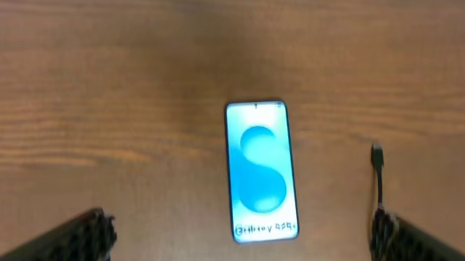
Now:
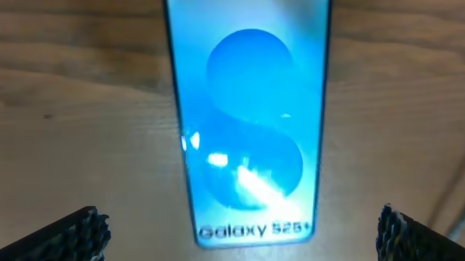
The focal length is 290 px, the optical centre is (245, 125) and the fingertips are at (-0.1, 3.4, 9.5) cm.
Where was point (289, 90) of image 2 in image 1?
[275, 151]
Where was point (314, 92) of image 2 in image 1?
[286, 152]
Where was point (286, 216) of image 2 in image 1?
[282, 219]
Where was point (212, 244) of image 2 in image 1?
[242, 238]
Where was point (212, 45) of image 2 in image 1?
[242, 132]
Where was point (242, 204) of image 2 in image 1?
[258, 211]
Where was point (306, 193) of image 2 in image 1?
[291, 205]
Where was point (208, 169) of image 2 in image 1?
[241, 190]
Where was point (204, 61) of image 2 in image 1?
[239, 139]
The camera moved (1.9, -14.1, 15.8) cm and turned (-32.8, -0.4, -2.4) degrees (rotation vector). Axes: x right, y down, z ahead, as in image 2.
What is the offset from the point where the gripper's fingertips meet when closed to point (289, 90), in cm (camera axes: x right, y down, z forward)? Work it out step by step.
In image 1: (275, 151)
Lens distortion: small
With the camera's turn undone = (275, 151) rotated by (32.8, 0.4, 2.4) degrees = (284, -26)
Parallax in y = -26 - 90 = -116 px
Pixels from centre = -26 - 125 = -151 px
Depth = (focal length * move down - pixels from centre * move ahead) / parallax = (290 * (-14.1) - (-151) * 15.8) / (-116) = (-4089 - (-2385.8)) / (-116) = -1703.2 / (-116) = 14.7 cm
Right of the camera = (x - centre x) * depth / focal length = (289 - 245) * 14.7 / 290 = 2.2 cm
Down from the camera = (y - centre y) * depth / focal length = (90 - 125) * 14.7 / 290 = -1.8 cm
From the fingertips = (right, down, depth) - fingertips = (2.2, -1.8, 14.7) - (-0.1, 3.4, 9.5) = (2.3, -5.2, 5.2) cm
Between the fingers? no
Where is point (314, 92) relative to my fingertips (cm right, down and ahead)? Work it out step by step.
In image 1: (286, 152)
Lens distortion: small
With the camera's turn undone = (286, 152) rotated by (32.8, 0.4, 2.4) degrees = (296, -24)
Parallax in y = -24 - 92 = -116 px
Pixels from centre = -24 - 125 = -149 px
Depth = (focal length * move down - pixels from centre * move ahead) / parallax = (290 * (-14.1) - (-149) * 15.8) / (-116) = (-4089 - (-2354.2)) / (-116) = -1734.8 / (-116) = 15.0 cm
Right of the camera = (x - centre x) * depth / focal length = (314 - 245) * 15.0 / 290 = 3.6 cm
Down from the camera = (y - centre y) * depth / focal length = (92 - 125) * 15.0 / 290 = -1.7 cm
From the fingertips = (right, down, depth) - fingertips = (3.6, -1.7, 15.0) - (-0.1, 3.4, 9.5) = (3.7, -5.1, 5.5) cm
Between the fingers? no
